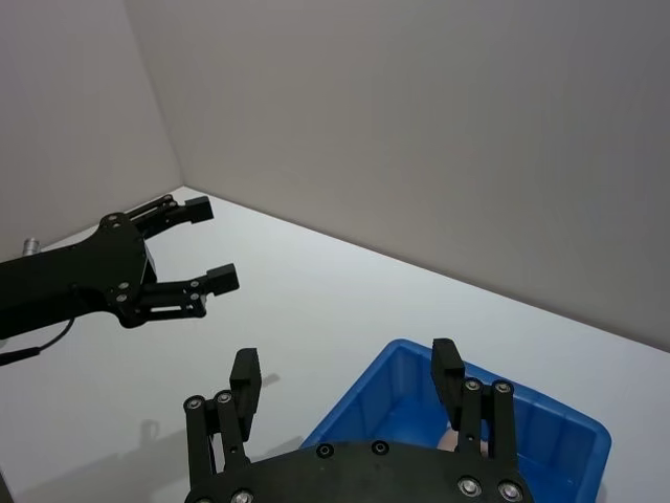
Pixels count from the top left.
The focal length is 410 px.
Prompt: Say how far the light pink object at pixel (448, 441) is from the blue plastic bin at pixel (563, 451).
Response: Approx. 8.4 centimetres

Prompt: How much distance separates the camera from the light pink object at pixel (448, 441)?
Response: Approx. 32.5 centimetres

